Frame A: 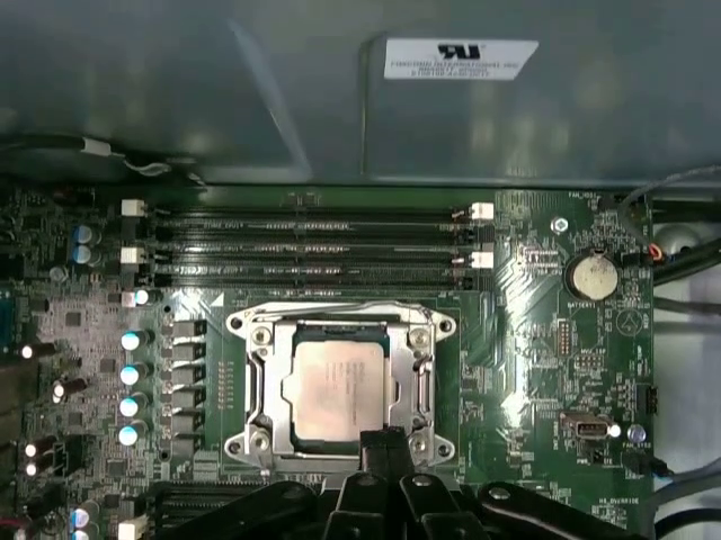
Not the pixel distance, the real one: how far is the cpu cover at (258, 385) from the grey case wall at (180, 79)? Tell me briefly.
roughly 13.0 cm
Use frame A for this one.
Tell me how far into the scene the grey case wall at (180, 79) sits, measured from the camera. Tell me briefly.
Somewhere near 11.0 cm.
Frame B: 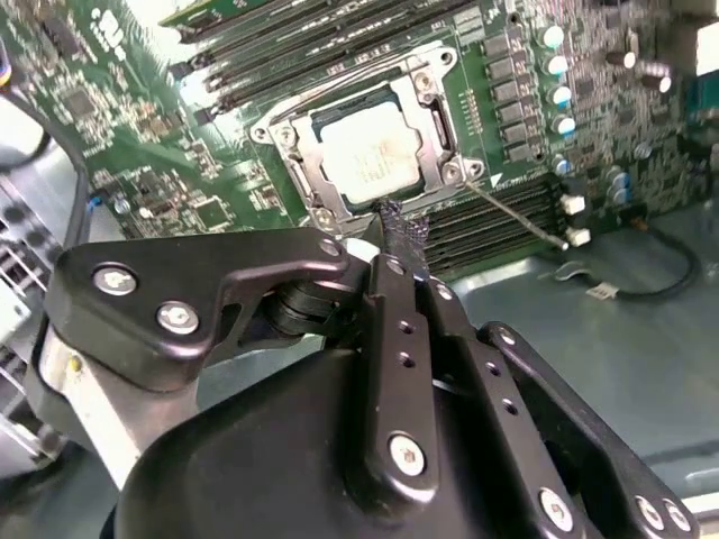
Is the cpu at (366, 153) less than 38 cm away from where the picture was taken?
Yep.
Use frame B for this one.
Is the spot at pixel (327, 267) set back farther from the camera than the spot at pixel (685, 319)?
Nope.
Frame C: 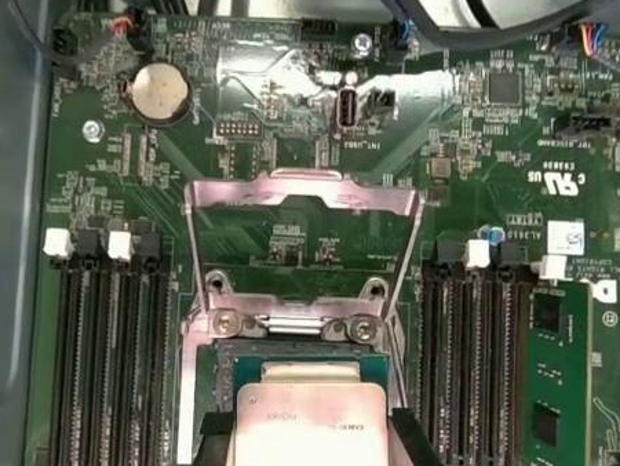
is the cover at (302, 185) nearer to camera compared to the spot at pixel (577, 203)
Yep.
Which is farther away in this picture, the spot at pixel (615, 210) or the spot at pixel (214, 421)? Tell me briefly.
The spot at pixel (615, 210) is further away.
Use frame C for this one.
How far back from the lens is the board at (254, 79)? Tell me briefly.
It's 19.3 cm away.
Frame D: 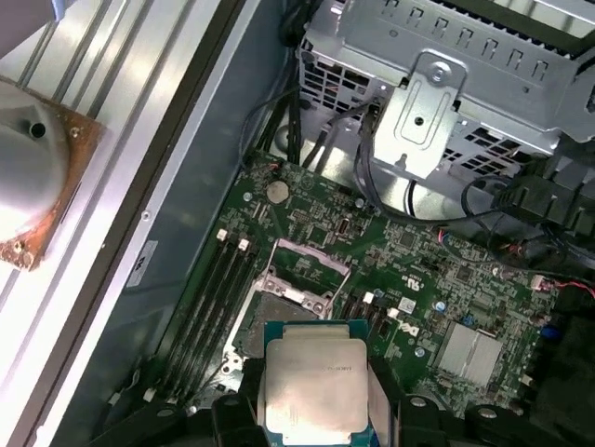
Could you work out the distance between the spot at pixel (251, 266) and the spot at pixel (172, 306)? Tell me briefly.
Close to 7.6 cm.
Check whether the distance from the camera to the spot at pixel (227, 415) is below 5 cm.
Nope.
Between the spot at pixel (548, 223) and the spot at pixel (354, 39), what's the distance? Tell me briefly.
About 19.0 cm apart.
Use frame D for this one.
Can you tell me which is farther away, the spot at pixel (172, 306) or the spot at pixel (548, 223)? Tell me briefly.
It's the spot at pixel (172, 306).
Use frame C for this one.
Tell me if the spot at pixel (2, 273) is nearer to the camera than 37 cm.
Yep.
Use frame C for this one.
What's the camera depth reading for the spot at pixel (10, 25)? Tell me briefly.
I'd say 16.2 cm.
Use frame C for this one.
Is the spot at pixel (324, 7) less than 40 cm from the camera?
Yep.
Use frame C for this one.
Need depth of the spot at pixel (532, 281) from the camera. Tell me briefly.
Close to 18.5 cm.
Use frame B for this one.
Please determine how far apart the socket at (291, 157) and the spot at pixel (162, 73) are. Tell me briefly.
6.9 cm
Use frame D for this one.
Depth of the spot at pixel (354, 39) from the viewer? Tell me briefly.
The spot at pixel (354, 39) sits about 25.9 cm away.
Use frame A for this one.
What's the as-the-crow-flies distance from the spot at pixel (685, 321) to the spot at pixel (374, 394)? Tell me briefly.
Around 15.9 cm.
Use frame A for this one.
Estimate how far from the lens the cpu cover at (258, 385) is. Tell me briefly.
Looks like 19.6 cm.
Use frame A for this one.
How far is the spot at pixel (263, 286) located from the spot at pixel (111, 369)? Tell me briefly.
About 7.9 cm, straight-line.
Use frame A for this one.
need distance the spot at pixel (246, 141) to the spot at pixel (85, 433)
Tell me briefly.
Close to 15.2 cm.
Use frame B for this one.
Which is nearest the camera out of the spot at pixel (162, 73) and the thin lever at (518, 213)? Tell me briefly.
The spot at pixel (162, 73), it seems.
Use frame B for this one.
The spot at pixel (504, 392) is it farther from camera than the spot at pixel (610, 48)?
Nope.
